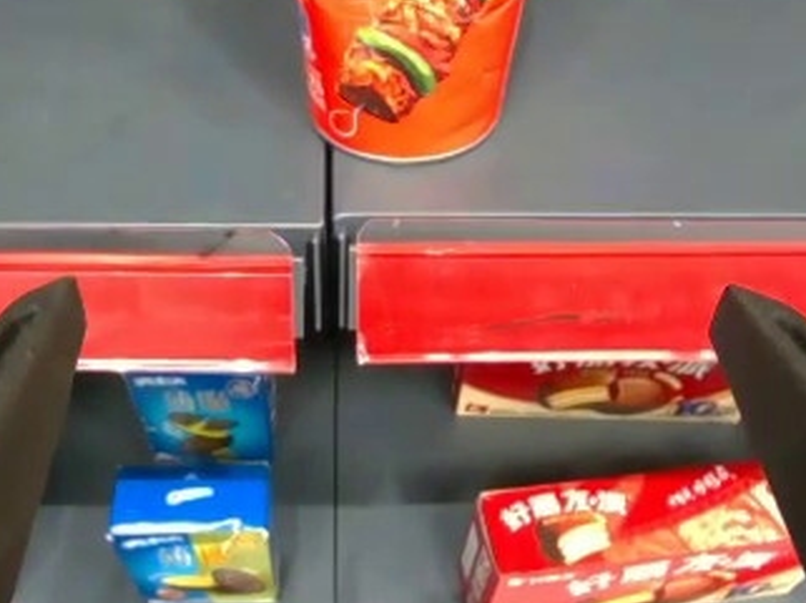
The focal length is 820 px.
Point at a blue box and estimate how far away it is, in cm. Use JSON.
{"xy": [189, 518], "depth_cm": 45.2}
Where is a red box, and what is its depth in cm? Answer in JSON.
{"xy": [596, 548], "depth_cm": 46.3}
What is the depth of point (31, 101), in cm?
28.7
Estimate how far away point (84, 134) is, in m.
0.276
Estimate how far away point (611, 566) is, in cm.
46.4
